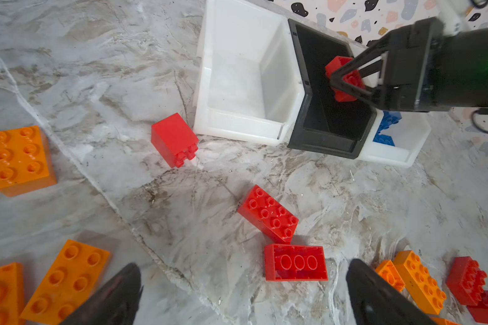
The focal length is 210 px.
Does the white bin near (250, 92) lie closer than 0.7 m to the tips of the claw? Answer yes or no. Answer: Yes
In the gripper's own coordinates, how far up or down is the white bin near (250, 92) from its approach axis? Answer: 0.025 m up
